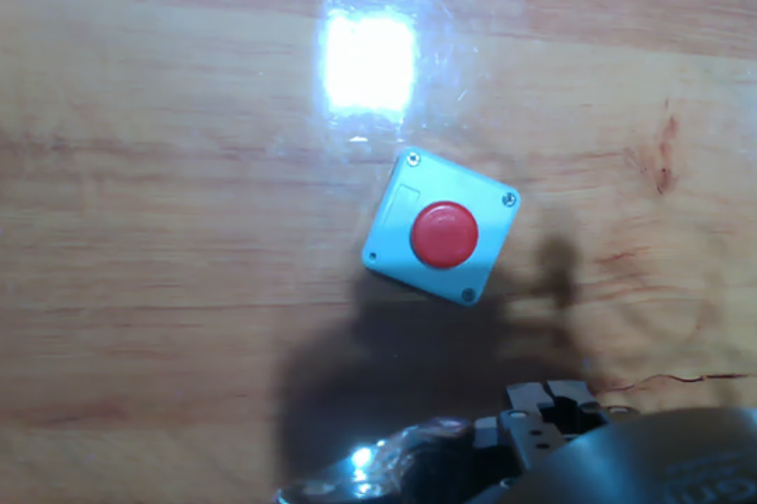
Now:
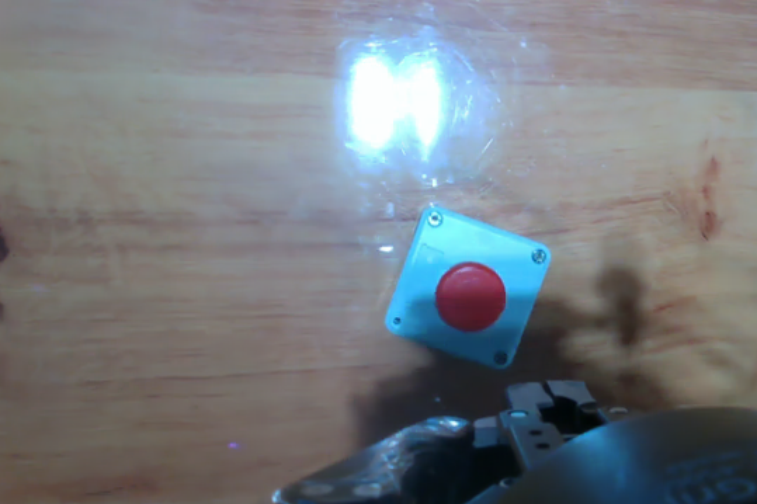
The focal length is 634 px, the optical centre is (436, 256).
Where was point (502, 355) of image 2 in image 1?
[470, 293]
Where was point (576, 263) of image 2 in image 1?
[541, 212]
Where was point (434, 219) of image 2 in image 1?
[412, 159]
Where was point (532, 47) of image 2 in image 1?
[510, 0]
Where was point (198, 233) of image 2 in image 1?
[175, 166]
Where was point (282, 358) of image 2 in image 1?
[256, 292]
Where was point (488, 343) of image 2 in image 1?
[458, 280]
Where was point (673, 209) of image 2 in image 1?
[633, 165]
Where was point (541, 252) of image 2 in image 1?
[511, 195]
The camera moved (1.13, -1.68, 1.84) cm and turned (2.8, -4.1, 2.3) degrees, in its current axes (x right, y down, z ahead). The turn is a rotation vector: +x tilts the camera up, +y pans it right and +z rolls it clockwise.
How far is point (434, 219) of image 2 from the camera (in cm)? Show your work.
Match in image 1: (412, 159)
Lens distortion: small
With the camera's turn undone = (412, 159) rotated by (-2.8, 4.1, -2.3) degrees = (454, 191)
Shift in y = 191 − 219 = -28 px
Pixels from centre = 191 − 256 = -65 px
Depth = (focal length × move down − pixels from centre × move ahead) / shift = (634 × (-1.68) − (-65) × 1.84) / (-28) = (-1065.12 − (-119.6)) / (-28) = -945.52 / (-28) = 33.8 cm
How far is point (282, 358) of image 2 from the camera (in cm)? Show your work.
Match in image 1: (256, 292)
Lens distortion: small
With the camera's turn undone = (256, 292) rotated by (-2.8, 4.1, -2.3) degrees = (306, 329)
Shift in y = 329 − 358 = -29 px
Pixels from centre = 329 − 256 = 73 px
Depth = (focal length × move down − pixels from centre × move ahead) / shift = (634 × (-1.68) − 73 × 1.84) / (-29) = (-1065.12 − 134.32) / (-29) = -1199.44 / (-29) = 41.4 cm
